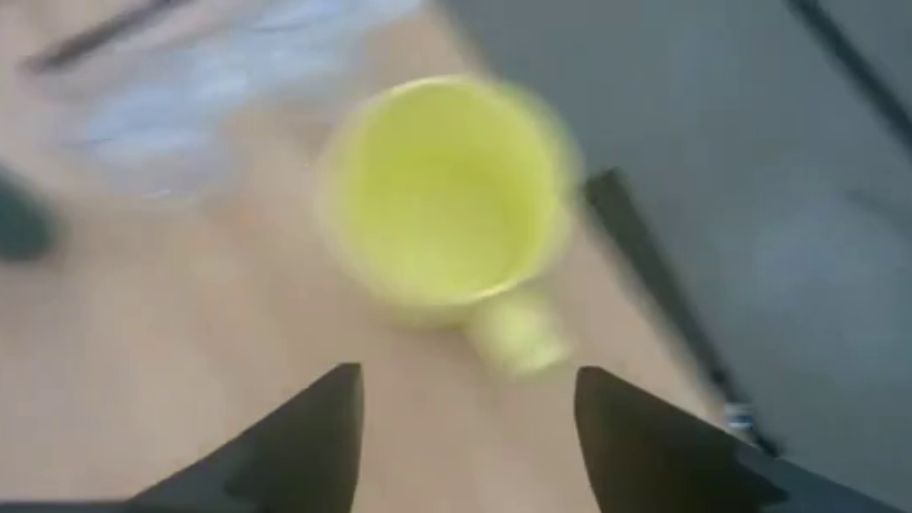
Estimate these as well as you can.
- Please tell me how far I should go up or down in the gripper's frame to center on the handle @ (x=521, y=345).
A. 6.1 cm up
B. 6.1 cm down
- B
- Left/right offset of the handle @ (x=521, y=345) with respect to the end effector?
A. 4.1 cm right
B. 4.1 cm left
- A
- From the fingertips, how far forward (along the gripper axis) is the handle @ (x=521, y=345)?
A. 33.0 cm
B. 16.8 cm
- B
